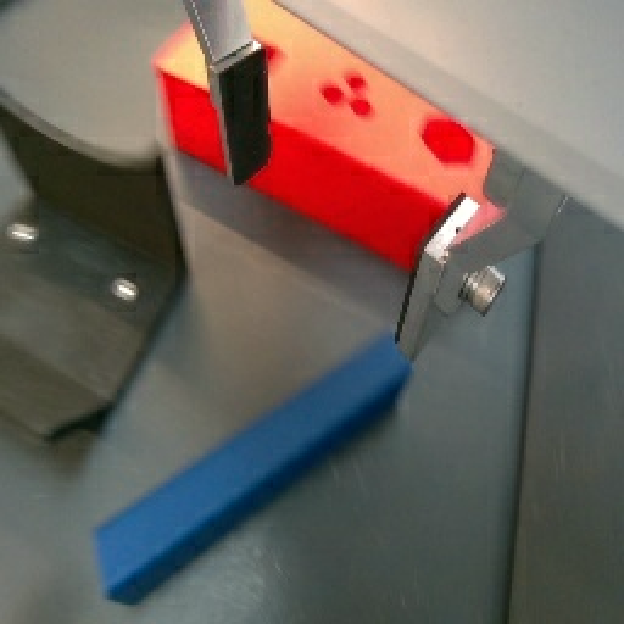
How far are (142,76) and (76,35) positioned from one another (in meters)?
0.080

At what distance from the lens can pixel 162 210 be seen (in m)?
0.201

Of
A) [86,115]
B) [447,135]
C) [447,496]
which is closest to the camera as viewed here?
[447,496]

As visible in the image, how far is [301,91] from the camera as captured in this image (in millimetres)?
246

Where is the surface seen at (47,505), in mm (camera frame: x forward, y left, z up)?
(181, 124, -70)

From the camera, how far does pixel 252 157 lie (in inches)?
6.94

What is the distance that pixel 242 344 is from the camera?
0.734ft

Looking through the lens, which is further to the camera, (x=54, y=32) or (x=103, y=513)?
(x=54, y=32)

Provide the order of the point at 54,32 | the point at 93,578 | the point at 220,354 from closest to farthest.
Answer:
1. the point at 93,578
2. the point at 220,354
3. the point at 54,32

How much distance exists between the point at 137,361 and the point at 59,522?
0.222 ft

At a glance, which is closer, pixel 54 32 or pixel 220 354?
pixel 220 354

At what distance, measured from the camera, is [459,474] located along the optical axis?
7.90 inches

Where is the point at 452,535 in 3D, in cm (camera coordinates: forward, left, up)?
(18.7, -7.3, -8.3)

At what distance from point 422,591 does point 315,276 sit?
0.144 meters

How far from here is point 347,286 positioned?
0.808 feet

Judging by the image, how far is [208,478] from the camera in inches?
6.28

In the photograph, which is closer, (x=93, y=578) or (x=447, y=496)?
(x=93, y=578)

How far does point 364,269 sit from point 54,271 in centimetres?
19.2

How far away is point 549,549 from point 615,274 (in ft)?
0.415

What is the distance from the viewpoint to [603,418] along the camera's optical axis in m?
0.182

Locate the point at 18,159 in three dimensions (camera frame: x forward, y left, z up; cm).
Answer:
(23.1, 17.6, 7.0)

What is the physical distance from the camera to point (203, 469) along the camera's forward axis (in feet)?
0.528

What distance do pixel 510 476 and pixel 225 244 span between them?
19.8cm
